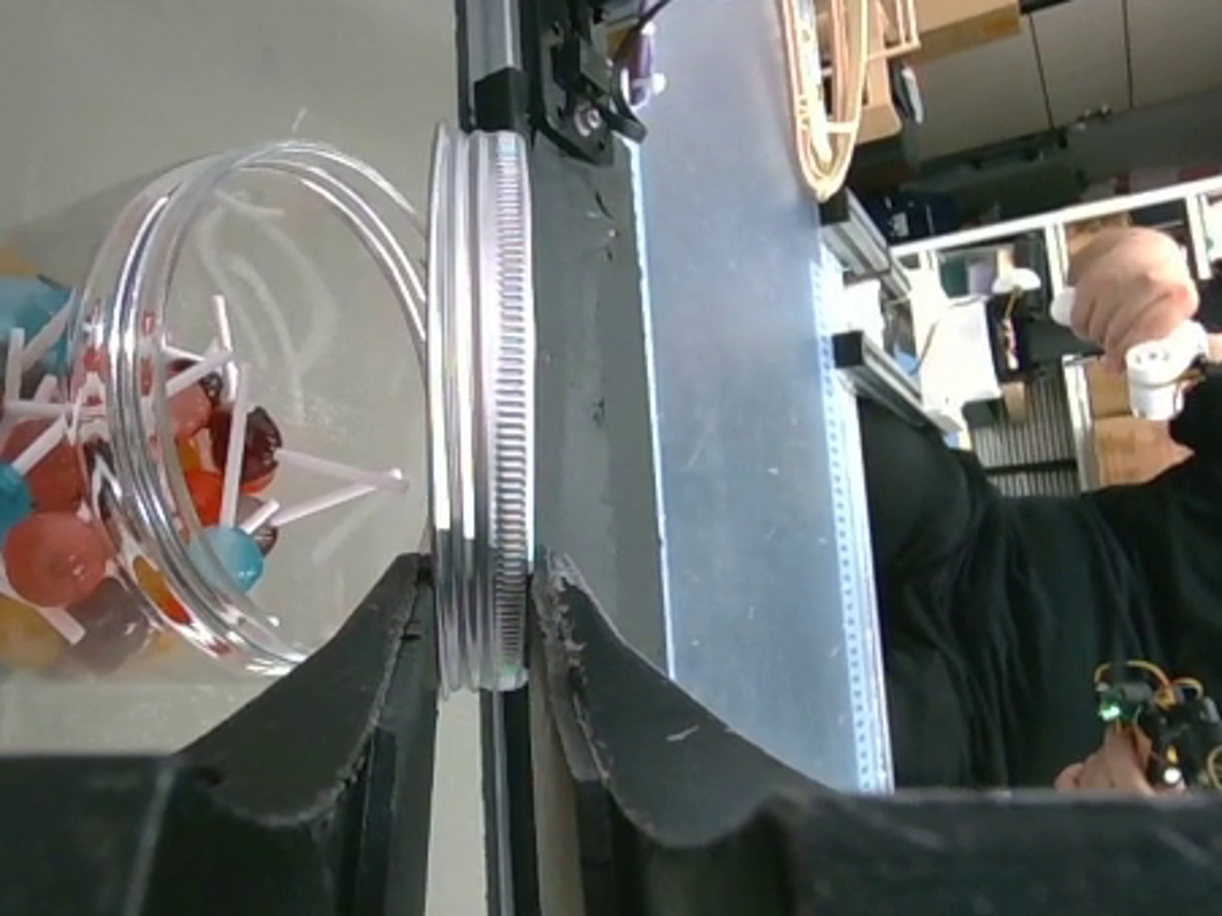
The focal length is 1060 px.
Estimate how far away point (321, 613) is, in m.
0.304
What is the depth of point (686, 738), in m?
0.083
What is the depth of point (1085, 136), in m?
4.161
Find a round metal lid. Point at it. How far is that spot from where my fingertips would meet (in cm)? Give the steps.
Where the fingertips would meet: pixel (481, 580), depth ≈ 14.9 cm
Round metal lid: pixel (480, 212), depth ≈ 13.0 cm
Ahead = object depth − fingertip depth = 13.0 − 14.9 = -1.9 cm
Right of the fingertips ≈ 0.0 cm
Down from the fingertips ≈ -4.7 cm
Total distance = √(ahead² + right² + down²) = √((-1.9)² + 0.0² + (-4.7)²) = 5.1 cm
